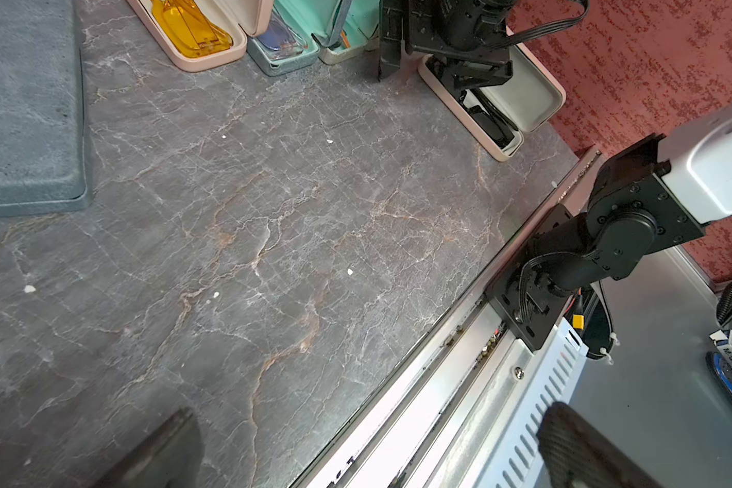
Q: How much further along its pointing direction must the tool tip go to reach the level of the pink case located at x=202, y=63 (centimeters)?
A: 26.5 centimeters
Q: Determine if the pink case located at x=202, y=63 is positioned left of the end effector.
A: yep
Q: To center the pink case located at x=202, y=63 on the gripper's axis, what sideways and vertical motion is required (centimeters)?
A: 14.7 centimeters left, then 6.9 centimeters up
